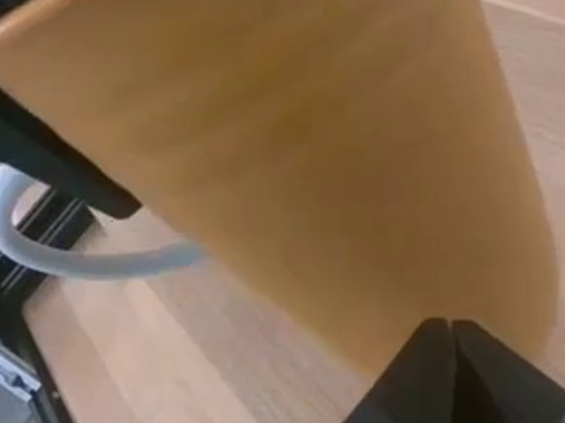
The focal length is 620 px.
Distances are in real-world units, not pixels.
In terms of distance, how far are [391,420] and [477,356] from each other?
0.025 metres

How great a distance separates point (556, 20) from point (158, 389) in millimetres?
399

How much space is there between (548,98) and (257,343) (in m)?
0.262

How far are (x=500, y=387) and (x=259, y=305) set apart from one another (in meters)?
0.396

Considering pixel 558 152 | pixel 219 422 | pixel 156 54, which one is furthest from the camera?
pixel 219 422

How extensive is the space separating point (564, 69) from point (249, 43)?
0.363 metres

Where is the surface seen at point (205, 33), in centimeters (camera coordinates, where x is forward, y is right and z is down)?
(9.9, -1.1, -2.7)

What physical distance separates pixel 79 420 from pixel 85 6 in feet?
1.625

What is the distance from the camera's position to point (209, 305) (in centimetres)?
49.9

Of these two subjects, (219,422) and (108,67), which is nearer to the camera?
(108,67)

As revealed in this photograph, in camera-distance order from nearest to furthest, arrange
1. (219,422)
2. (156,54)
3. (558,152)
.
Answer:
1. (156,54)
2. (558,152)
3. (219,422)

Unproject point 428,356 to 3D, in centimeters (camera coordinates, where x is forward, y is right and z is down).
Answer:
(8.5, 2.0, 2.0)

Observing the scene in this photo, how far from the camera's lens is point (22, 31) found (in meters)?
0.100

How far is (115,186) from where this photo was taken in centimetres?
13.5

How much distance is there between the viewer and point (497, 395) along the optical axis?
0.246 ft

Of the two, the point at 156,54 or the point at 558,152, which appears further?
the point at 558,152

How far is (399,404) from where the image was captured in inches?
2.76

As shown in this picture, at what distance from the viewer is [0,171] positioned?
0.658 feet

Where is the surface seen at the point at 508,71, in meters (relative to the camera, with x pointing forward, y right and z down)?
(0.428, 0.160, -0.100)

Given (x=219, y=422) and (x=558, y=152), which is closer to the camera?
(x=558, y=152)

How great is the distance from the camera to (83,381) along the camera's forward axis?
0.549 meters

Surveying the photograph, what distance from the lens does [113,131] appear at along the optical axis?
0.375ft

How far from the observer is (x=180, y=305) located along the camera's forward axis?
51.9 centimetres
